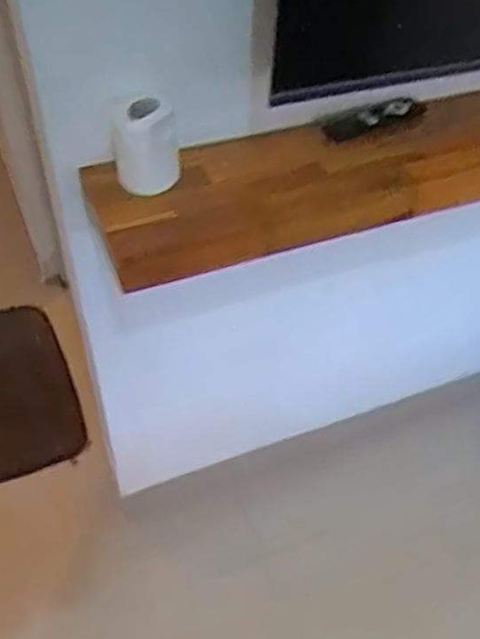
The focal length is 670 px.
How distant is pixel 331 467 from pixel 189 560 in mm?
401

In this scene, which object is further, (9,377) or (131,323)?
(9,377)

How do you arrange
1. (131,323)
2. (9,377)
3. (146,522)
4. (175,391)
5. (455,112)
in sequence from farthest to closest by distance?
(9,377)
(146,522)
(175,391)
(131,323)
(455,112)

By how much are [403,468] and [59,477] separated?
817 millimetres

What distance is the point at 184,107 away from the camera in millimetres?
883

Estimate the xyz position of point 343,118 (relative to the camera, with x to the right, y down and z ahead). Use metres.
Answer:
(0.152, -0.295, 0.979)

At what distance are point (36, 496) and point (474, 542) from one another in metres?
1.042

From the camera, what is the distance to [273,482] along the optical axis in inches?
62.11

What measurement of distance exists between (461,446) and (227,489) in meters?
0.577

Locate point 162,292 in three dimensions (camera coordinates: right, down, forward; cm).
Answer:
(-14.2, -4.9, 123.1)

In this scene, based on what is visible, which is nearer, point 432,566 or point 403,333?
point 432,566

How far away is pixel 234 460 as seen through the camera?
1.565 metres

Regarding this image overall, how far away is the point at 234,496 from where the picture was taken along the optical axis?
62.09 inches

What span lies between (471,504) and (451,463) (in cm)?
11.0

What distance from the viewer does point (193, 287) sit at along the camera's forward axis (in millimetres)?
1190

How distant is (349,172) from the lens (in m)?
0.894

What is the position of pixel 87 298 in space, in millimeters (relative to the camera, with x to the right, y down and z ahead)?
(-288, -39, 1280)

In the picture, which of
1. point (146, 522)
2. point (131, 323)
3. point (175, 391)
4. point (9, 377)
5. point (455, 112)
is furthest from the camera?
point (9, 377)

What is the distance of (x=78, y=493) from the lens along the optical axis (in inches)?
63.58

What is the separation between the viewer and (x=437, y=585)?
60.91 inches

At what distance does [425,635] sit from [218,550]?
514 millimetres

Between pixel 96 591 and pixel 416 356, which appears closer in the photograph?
pixel 96 591

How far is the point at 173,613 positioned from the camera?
156.6cm
